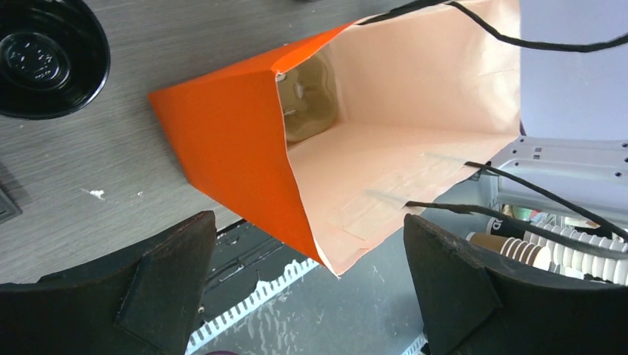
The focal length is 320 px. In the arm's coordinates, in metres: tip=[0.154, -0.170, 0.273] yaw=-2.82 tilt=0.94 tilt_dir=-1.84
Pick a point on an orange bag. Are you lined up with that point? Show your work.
Orange bag: at (426, 73)
Going straight down, the gripper lands at: (169, 169)
Offset right in the image ~ 0.195 m
Offset up in the image ~ 0.097 m
Image right, in the arm's axes = (cos(yaw), sin(yaw)) = (cos(-2.82), sin(-2.82)) = (-0.949, -0.316)
Image up, in the arm's axes = (-sin(yaw), cos(yaw)) = (0.316, -0.949)
Move = offset right * image right + offset up * image up = 0.195 * (-0.949, -0.316) + 0.097 * (0.316, -0.949) = (-0.154, -0.154) m
New position = tip + move = (0.154, -0.170) + (-0.154, -0.154) = (0.000, -0.324) m
Distance to move = sqrt((-0.154)**2 + (-0.154)**2) = 0.218 m
Lined up (within 0.02 m)? 0.218 >= 0.02, so no
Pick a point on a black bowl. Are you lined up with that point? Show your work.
Black bowl: at (55, 57)
Going straight down, the gripper lands at: (169, 169)
Offset right in the image ~ -0.091 m
Offset up in the image ~ 0.103 m
Image right, in the arm's axes = (cos(yaw), sin(yaw)) = (cos(-2.82), sin(-2.82)) = (-0.949, -0.316)
Image up, in the arm's axes = (-sin(yaw), cos(yaw)) = (0.316, -0.949)
Move = offset right * image right + offset up * image up = -0.091 * (-0.949, -0.316) + 0.103 * (0.316, -0.949) = (0.119, -0.069) m
New position = tip + move = (0.154, -0.170) + (0.119, -0.069) = (0.273, -0.239) m
Distance to move = sqrt(0.119**2 + (-0.069)**2) = 0.138 m
Lined up (within 0.02 m)? 0.138 >= 0.02, so no
